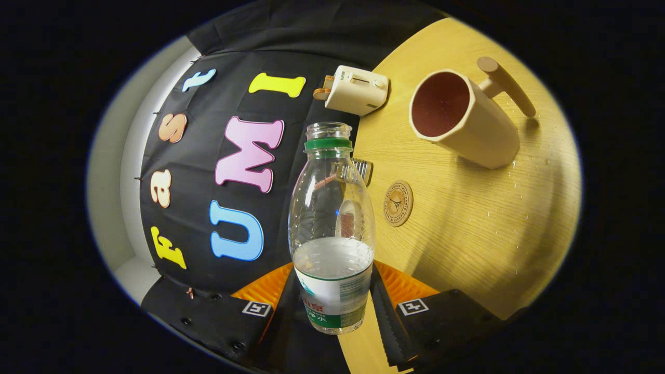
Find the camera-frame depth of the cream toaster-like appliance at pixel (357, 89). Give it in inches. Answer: 14.5in
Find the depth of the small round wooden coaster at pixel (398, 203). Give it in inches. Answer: 11.9in
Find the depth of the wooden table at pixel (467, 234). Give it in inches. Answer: 6.0in
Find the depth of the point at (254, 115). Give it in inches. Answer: 25.0in
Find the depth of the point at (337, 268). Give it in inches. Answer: 3.8in
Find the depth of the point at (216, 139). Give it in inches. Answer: 24.1in
